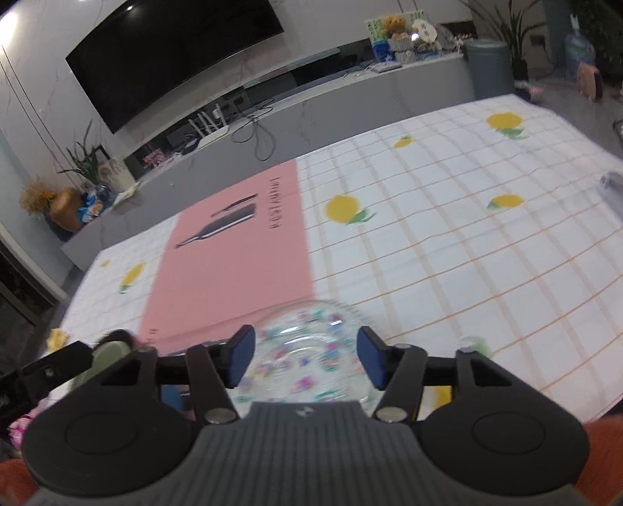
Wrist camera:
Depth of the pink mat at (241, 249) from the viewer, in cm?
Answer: 38.1 centimeters
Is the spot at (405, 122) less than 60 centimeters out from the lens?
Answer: yes
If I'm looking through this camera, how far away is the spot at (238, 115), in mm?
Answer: 1434 millimeters
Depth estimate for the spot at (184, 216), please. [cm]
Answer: 55.5 centimeters
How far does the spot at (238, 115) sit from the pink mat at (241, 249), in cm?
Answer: 135.2 centimeters
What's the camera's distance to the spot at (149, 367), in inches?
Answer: 2.8 inches
